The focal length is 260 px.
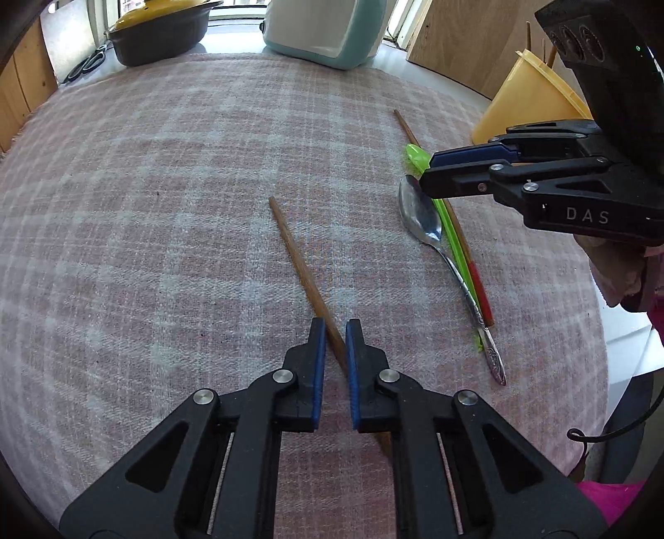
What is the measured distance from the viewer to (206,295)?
12.2cm

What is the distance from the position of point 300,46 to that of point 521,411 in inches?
16.95

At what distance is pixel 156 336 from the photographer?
106 millimetres

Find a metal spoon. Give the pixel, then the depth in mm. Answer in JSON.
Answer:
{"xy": [419, 211], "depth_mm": 166}

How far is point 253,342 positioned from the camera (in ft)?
0.390

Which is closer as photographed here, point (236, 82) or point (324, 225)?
point (324, 225)

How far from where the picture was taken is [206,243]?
0.436 feet

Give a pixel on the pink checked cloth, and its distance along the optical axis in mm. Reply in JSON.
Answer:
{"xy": [165, 186], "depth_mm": 140}

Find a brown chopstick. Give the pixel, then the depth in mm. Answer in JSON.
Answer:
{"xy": [299, 257], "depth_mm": 143}

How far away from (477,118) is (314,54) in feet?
0.822

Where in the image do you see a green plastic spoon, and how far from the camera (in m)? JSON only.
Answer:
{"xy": [415, 155], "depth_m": 0.192}

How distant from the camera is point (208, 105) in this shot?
17.9 centimetres

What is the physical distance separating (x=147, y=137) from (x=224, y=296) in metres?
0.157

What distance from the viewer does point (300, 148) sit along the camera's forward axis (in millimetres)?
178

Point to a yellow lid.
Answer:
[153, 12]

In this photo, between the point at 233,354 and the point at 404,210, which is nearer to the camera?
the point at 233,354

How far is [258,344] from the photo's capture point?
0.391ft

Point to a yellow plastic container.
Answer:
(527, 99)

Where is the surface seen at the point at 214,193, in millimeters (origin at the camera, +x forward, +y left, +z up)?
(147, 76, 44)

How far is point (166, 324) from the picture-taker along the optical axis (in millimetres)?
110

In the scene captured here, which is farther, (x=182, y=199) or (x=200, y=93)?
(x=200, y=93)

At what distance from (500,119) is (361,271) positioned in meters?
0.234

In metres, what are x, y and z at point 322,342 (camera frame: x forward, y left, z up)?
(0.099, 0.004, -0.032)
